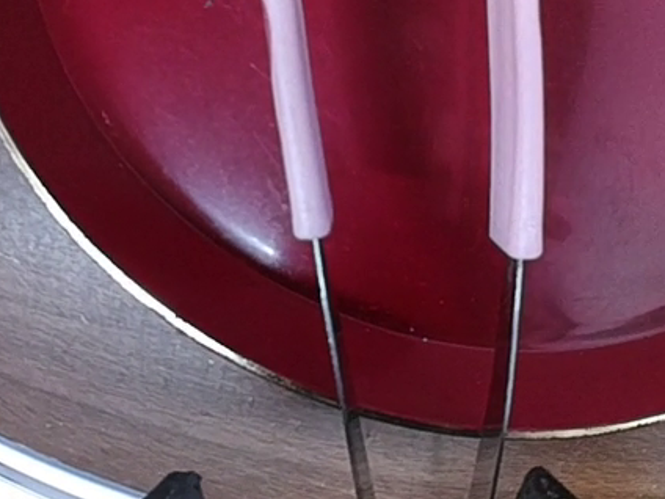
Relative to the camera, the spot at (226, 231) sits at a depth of 124 millimetres.
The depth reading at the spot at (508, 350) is 121 millimetres.
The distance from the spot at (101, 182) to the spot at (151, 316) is 41 millimetres.
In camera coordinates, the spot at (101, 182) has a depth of 113 millimetres.
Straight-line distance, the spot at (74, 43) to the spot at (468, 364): 125 millimetres.
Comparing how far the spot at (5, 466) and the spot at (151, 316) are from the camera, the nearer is the spot at (151, 316).
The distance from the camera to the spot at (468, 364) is 122 millimetres.
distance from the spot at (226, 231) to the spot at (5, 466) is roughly 135 millimetres
